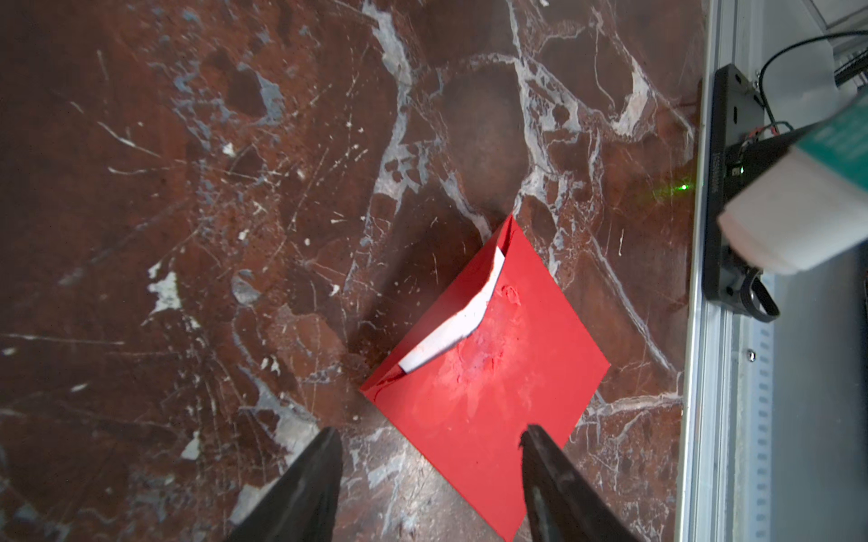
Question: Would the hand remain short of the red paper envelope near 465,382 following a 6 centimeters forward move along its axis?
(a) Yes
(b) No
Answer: (b)

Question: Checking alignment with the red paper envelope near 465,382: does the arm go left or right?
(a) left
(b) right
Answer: (b)

